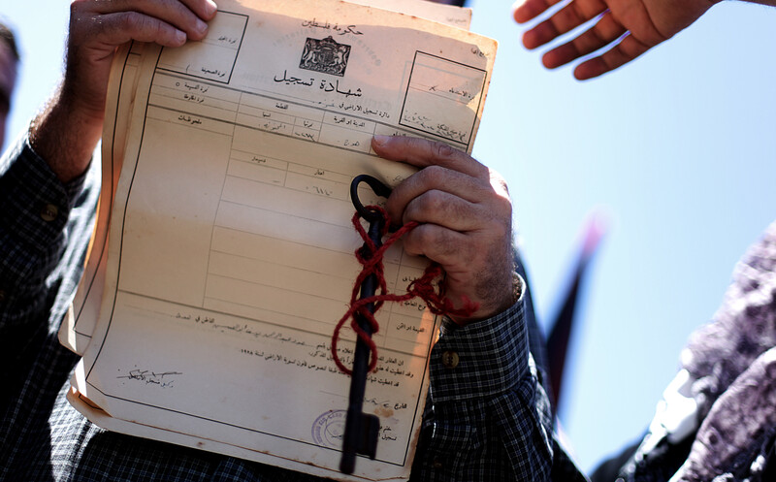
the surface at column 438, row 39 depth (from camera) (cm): 49
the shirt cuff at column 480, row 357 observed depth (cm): 53
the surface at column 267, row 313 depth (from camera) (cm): 49
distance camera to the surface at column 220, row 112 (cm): 49
